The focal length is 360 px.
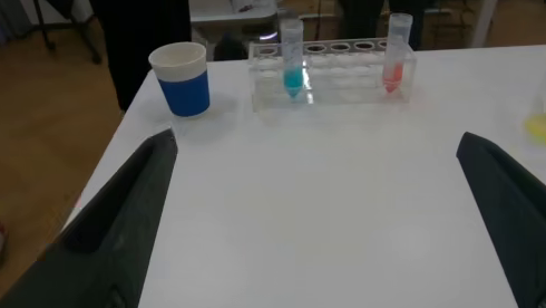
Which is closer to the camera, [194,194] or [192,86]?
[194,194]

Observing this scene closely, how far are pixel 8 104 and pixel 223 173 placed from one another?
217.4 cm

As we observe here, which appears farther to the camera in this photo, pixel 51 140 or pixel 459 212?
pixel 51 140

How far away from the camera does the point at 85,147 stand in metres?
1.711

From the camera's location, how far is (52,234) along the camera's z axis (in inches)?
52.21

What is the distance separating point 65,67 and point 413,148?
2521 millimetres

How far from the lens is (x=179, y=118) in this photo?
0.538 m

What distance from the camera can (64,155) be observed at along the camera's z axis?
1.678 m

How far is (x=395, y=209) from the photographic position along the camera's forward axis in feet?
1.259

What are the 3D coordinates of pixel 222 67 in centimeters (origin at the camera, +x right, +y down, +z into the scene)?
(-9.0, -15.5, 65.3)

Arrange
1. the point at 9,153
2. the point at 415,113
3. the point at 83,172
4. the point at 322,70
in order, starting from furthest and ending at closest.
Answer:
the point at 9,153
the point at 83,172
the point at 322,70
the point at 415,113

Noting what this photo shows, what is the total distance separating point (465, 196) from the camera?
1.277 feet

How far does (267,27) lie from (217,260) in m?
2.012

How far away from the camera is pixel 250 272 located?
339 mm

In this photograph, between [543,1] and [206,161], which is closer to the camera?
[206,161]

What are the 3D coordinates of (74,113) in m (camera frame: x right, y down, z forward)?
(-1.050, -0.215, 1.944)

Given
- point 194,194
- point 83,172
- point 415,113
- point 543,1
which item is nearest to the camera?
point 194,194

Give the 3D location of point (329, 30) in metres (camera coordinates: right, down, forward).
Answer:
(0.409, -0.889, 2.587)

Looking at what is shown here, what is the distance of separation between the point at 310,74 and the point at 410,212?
0.280m

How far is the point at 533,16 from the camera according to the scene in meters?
2.576

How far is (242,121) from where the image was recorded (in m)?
0.524

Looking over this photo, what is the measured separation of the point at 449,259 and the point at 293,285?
151 mm

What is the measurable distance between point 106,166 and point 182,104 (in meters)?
0.129
